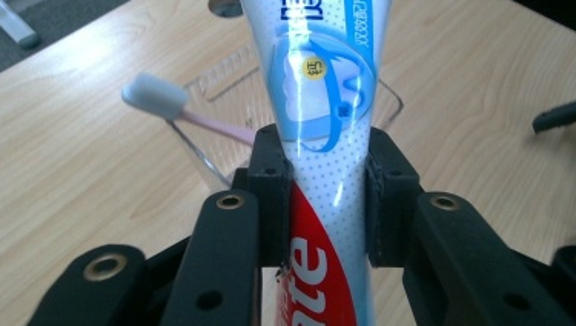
Q: Give the 3D distance separating the toothpaste tube at (321, 88) and the pink toothbrush at (157, 97). Use cm. Number only.
A: 10.0
Q: Give an estimate of the distance between point (13, 237) and point (312, 133). Use cm. Number only.
A: 28.1
Q: How far from the camera would you say point (142, 9) is? Use cm. Number only.
A: 37.1
Q: If you stretched a string from point (26, 93) straight to point (324, 262), how long would it be? Use cm. Number only.
A: 35.5
Q: delta depth point (13, 237) vs the toothpaste tube at (321, 88)? Use cm. Number only.
A: 17.1
Q: What is the depth value of the pink toothbrush at (157, 97)? Use cm. Number only.
A: 15.7
Q: If you measured straight from point (142, 9) to point (11, 59) with a ruler, what would you get? Use cm. Number only.
A: 104.8
Q: Less than 200 cm from the camera: is that where point (11, 59) is? Write 1 for yes and 0 for no.
A: 1
